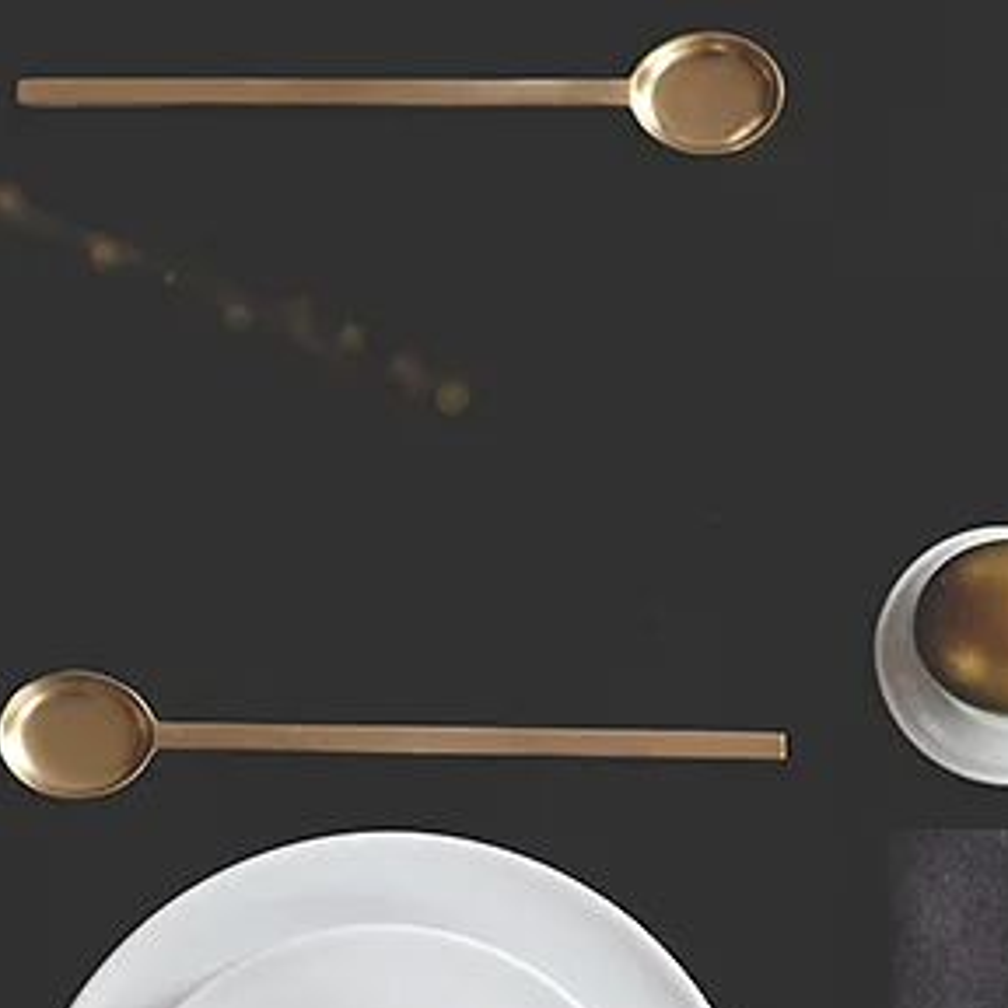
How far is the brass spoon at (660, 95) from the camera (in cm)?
102.1
